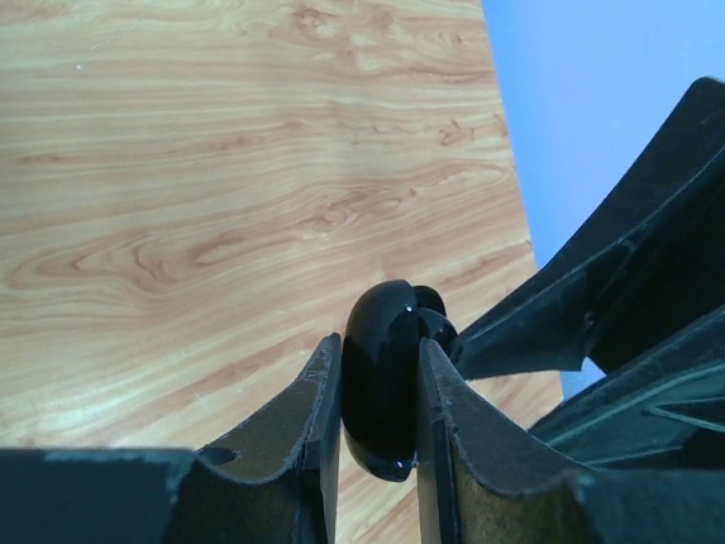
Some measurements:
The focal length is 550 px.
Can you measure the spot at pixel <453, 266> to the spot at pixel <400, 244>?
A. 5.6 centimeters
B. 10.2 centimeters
B
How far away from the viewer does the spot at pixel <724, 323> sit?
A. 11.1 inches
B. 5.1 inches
B
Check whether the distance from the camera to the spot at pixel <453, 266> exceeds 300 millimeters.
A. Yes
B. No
A
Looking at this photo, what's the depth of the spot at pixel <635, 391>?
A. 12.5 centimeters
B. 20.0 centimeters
A
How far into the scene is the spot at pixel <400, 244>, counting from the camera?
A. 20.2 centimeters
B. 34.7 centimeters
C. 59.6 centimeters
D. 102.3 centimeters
C
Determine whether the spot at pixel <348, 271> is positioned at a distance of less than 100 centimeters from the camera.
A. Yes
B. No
A
